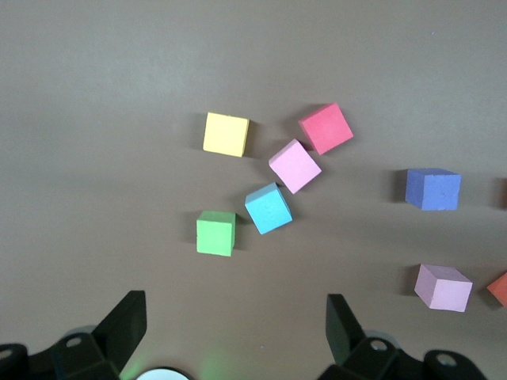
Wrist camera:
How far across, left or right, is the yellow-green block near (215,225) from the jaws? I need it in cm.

5.8 cm to the left

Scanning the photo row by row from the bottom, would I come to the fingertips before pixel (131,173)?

yes

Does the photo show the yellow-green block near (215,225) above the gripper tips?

yes

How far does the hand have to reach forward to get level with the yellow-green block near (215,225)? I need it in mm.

351 mm

